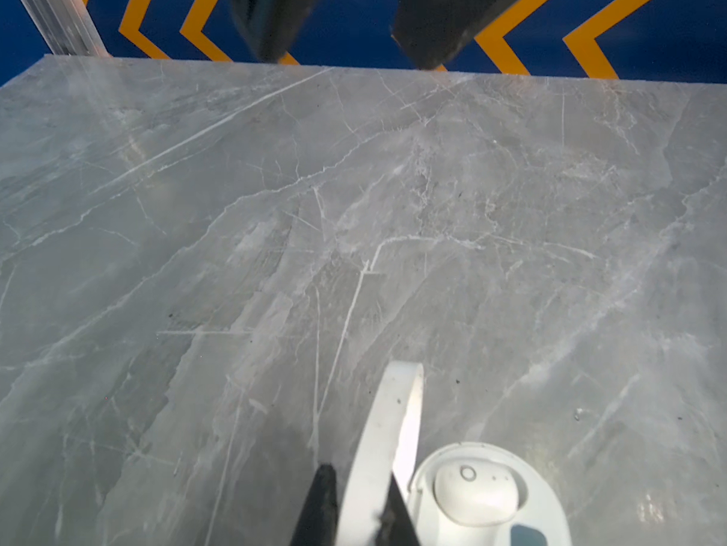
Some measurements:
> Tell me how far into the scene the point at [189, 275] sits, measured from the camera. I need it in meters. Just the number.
0.235
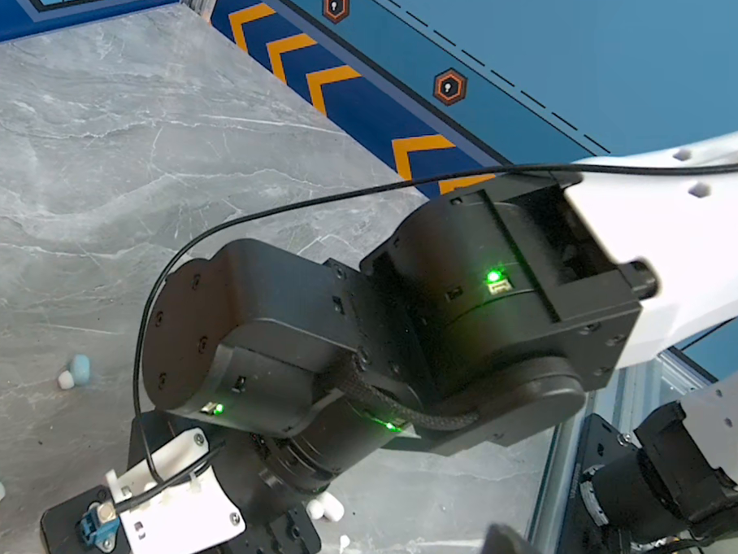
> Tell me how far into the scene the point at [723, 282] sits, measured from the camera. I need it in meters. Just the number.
0.225
